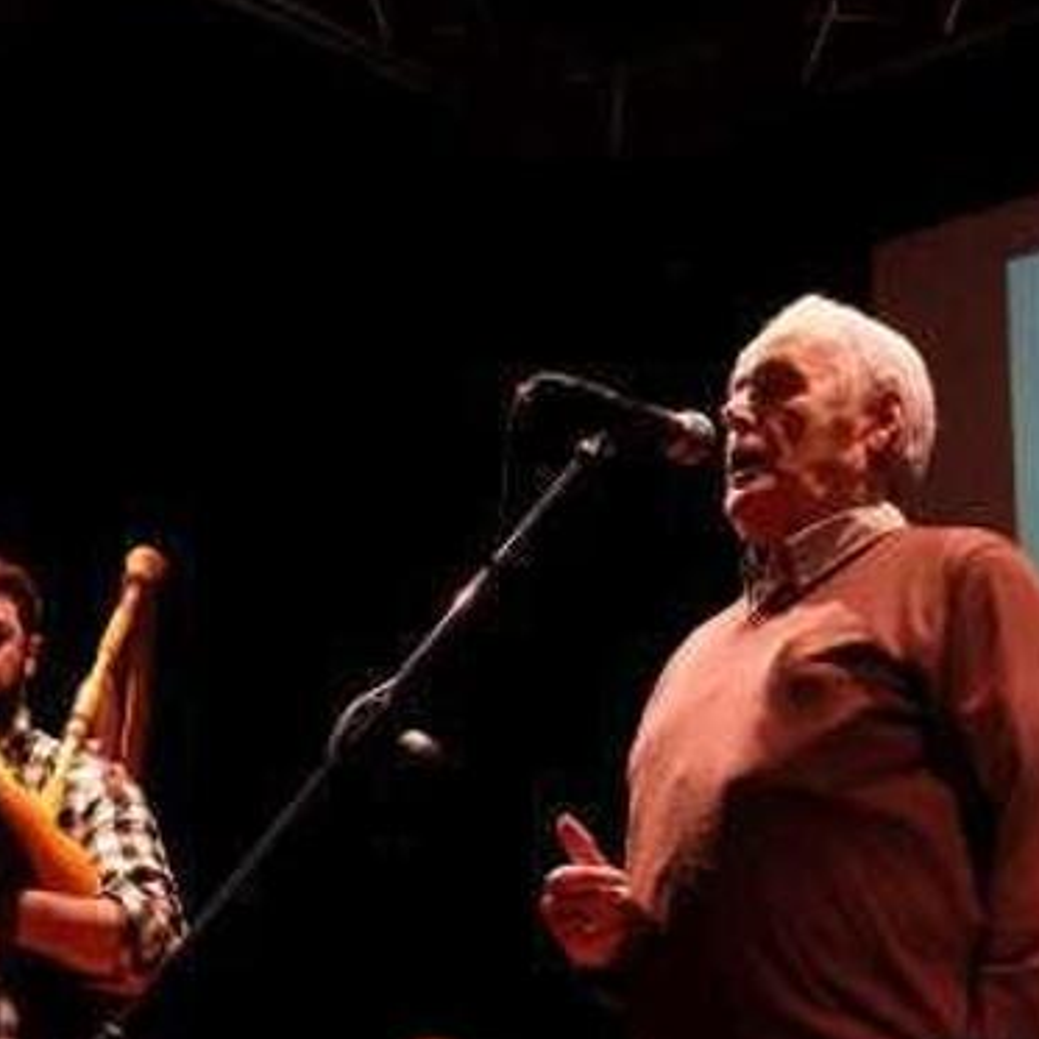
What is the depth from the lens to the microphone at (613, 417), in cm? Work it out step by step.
Edge pixels: (509, 398), (719, 438)
Real size across the view ≈ 20.4 cm
Apparent size = √((719 - 509)² + (438 - 398)²) = 214 px
Focal length ≈ 2570 px
Depth = focal length · real size / apparent size = 2570 · 20.4 / 214 = 245.0 cm
